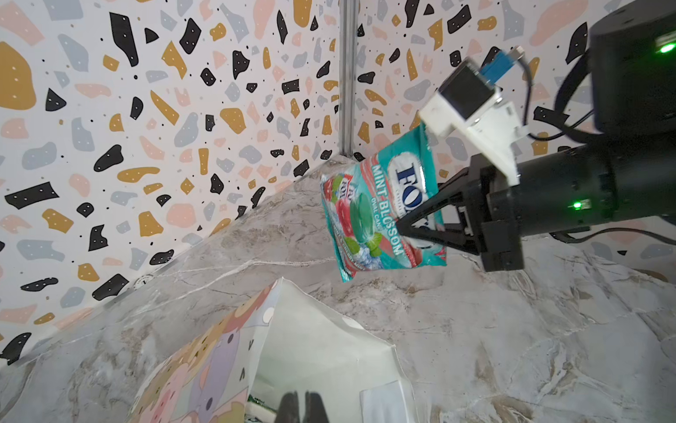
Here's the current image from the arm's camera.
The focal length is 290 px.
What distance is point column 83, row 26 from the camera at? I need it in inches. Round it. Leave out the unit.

15

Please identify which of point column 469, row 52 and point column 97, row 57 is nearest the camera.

point column 97, row 57

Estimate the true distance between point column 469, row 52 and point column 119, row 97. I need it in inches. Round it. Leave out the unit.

24

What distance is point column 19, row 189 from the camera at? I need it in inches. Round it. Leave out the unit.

14

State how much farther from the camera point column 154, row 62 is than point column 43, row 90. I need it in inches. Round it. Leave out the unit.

4

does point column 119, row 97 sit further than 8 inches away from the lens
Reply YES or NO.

YES

